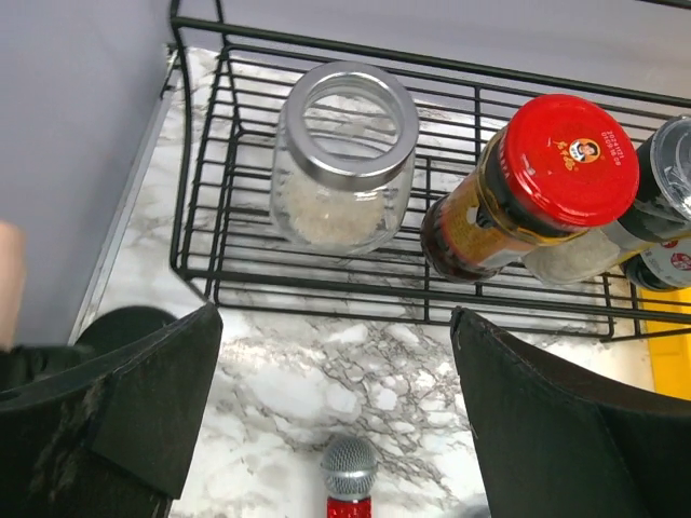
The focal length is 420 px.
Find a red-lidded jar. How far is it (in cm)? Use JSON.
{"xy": [555, 177], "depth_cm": 18.3}
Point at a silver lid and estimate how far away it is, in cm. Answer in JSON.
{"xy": [349, 78], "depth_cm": 21.6}
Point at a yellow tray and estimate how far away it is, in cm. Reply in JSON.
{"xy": [671, 351], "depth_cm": 44.1}
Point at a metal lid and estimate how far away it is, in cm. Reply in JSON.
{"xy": [671, 148], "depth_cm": 20.4}
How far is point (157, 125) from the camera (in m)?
0.470
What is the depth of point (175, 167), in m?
0.449
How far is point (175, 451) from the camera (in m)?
0.113
